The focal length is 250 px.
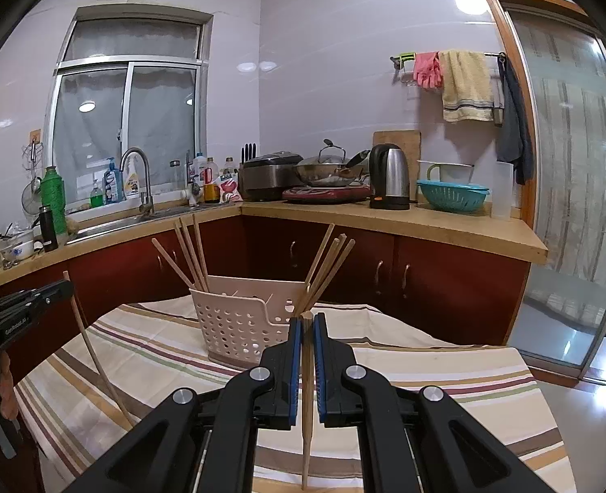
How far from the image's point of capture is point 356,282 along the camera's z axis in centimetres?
76.1

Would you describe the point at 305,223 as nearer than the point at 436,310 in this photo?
No

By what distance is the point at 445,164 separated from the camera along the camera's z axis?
2.636 feet

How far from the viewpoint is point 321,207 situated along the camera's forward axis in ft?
2.939

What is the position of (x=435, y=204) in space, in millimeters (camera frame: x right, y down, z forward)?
(496, -165, 835)

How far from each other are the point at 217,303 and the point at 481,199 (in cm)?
89.0

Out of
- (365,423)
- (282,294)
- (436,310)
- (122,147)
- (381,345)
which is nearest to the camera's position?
(365,423)

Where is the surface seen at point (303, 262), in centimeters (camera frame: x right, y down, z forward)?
(0.1, 6.0, 90.5)

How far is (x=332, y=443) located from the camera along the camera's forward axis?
0.236 meters

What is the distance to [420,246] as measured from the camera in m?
0.598

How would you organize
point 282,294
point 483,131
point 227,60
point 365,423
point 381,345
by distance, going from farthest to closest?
point 227,60, point 483,131, point 381,345, point 282,294, point 365,423

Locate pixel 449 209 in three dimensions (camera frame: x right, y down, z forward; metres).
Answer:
(0.534, -0.143, 0.797)

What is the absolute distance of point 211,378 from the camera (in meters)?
0.353

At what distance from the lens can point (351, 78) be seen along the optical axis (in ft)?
3.794

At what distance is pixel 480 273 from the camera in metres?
0.496

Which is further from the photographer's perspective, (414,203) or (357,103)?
(357,103)

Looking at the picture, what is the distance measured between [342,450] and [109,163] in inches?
62.24

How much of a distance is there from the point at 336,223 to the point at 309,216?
11.3 cm

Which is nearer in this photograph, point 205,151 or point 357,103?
point 357,103

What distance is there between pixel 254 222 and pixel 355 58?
108.7 centimetres

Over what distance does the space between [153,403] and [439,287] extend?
2.237 feet

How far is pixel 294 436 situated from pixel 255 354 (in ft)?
0.478

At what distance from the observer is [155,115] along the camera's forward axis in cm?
132.1
